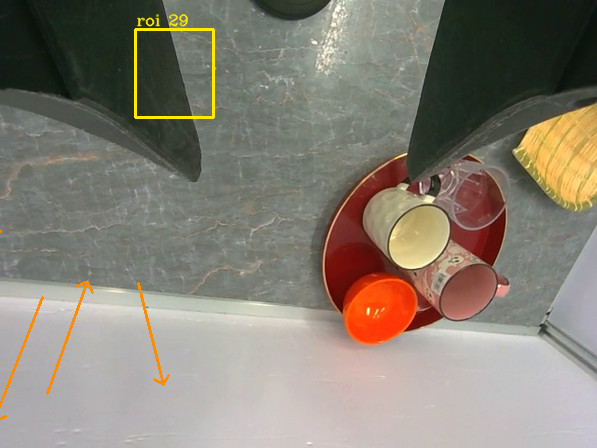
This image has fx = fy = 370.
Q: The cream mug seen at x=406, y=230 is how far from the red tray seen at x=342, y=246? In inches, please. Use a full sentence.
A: The distance separating the red tray seen at x=342, y=246 and the cream mug seen at x=406, y=230 is roughly 3.8in.
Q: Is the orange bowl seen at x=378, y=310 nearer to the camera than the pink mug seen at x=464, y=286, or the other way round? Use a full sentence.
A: In this photo, of the pink mug seen at x=464, y=286 and the orange bowl seen at x=378, y=310, the one closer to the camera is the pink mug.
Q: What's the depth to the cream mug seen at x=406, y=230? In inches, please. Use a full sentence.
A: The cream mug seen at x=406, y=230 lies at roughly 18.5in from the camera.
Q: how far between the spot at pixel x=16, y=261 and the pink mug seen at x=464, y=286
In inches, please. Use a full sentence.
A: The real-world distance between the spot at pixel x=16, y=261 and the pink mug seen at x=464, y=286 is approximately 21.3in.
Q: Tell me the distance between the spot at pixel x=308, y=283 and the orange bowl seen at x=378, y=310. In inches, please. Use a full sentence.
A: Measured in 3D, the distance from the spot at pixel x=308, y=283 to the orange bowl seen at x=378, y=310 is 4.4in.
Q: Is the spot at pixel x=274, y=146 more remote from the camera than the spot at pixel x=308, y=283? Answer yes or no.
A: No.
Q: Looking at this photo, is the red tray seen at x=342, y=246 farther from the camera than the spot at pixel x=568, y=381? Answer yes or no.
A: No.
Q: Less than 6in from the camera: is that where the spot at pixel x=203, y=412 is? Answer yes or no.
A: No.
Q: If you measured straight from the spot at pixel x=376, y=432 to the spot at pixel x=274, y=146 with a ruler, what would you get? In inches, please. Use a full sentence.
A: The estimated distance from the spot at pixel x=274, y=146 to the spot at pixel x=376, y=432 is 14.1in.
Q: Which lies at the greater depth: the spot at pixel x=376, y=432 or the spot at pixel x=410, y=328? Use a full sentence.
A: Comparing how far the spot at pixel x=376, y=432 and the spot at pixel x=410, y=328 are from the camera, the farther is the spot at pixel x=410, y=328.
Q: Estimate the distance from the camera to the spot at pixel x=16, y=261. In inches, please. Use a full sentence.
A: In this image, the depth of the spot at pixel x=16, y=261 is roughly 16.6in.
